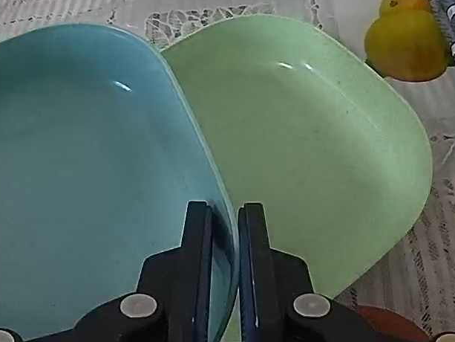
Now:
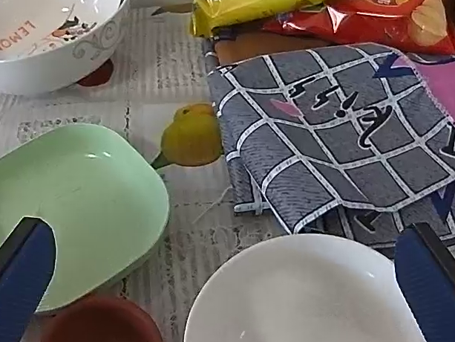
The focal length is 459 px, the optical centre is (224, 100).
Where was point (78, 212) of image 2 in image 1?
[261, 151]
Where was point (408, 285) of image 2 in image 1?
on the gripper
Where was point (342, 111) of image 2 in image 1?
out of view
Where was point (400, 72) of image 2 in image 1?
out of view
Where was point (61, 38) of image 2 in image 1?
out of view
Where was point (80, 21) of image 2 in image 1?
out of view
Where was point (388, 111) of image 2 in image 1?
out of view
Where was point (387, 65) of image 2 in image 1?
out of view
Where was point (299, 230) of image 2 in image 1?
out of view
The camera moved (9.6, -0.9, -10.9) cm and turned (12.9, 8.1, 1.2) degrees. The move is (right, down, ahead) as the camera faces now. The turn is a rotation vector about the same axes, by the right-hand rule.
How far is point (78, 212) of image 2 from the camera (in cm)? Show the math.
Same point in image 1: (261, 151)
Lens distortion: too large to triangulate
Depth by eye: about 31.9 cm
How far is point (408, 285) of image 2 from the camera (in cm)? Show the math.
Same point in image 1: it moves with the camera, so can't triangulate
Depth by eye: about 10.1 cm
